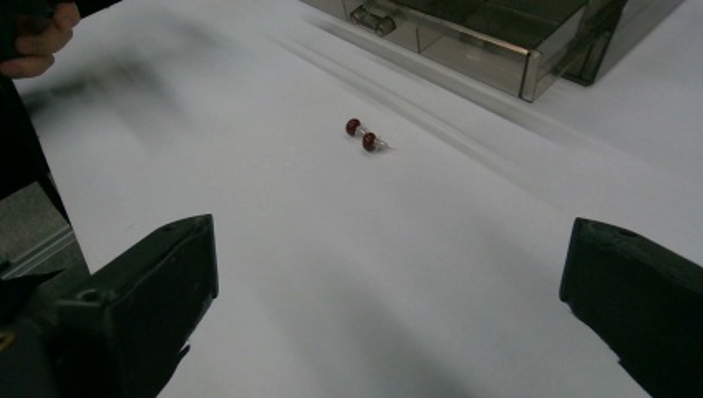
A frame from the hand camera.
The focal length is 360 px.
From the lens, point (x=198, y=357) is about 17.5 cm away.
Going straight from point (x=262, y=344) to point (x=100, y=184) covers 18.9 cm.
Point (x=408, y=345) appears at a camera distance of 16.0 cm.
The distance between the lens and point (x=100, y=184) is 26.6 cm.
Point (x=441, y=73) lies at roughly 26.4 cm from the camera.
A straight line from point (x=441, y=73) to point (x=617, y=126) would be 11.6 cm long.
Looking through the camera, point (x=262, y=344) is about 17.3 cm away.
